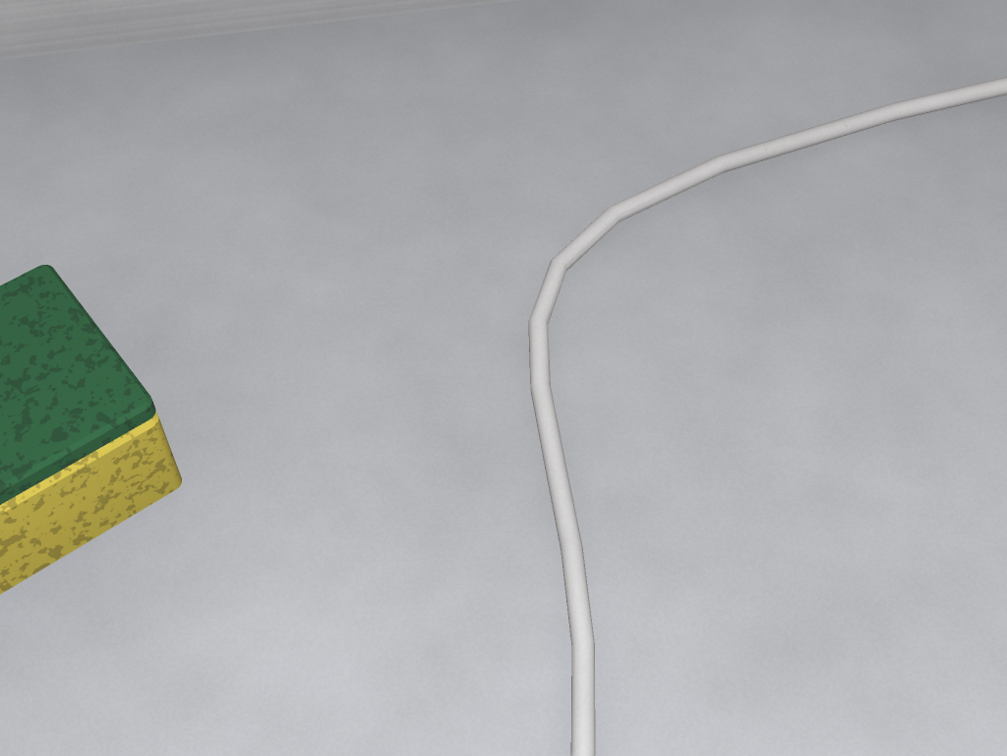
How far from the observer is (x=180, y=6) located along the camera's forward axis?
44.0 cm

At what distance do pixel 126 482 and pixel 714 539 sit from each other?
14.2 cm

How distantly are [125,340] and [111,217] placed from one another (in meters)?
0.047

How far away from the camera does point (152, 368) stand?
1.212 feet

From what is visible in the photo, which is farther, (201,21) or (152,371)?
(201,21)

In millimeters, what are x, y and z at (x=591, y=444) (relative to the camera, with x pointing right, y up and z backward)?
(22, -17, -353)

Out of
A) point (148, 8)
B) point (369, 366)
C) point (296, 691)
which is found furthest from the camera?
point (148, 8)

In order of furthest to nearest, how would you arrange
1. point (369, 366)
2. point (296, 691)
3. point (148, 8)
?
point (148, 8) > point (369, 366) > point (296, 691)

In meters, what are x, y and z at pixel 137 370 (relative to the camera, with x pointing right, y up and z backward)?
(-0.098, 0.002, -0.369)

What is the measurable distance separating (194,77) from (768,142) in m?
0.181

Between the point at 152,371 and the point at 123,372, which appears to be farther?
the point at 152,371

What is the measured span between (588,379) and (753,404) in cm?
4.3

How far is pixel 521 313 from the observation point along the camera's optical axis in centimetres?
37.9

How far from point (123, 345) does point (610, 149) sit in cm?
15.4

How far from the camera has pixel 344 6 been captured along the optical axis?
45.0 cm

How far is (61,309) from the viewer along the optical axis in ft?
1.095

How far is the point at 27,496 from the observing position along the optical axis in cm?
31.1

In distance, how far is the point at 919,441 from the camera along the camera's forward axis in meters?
0.351

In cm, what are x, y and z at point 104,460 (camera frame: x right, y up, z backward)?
(-9.2, -1.9, -31.9)

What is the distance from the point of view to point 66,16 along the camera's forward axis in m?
0.436

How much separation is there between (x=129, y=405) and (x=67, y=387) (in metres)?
0.016

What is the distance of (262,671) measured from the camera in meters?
0.316
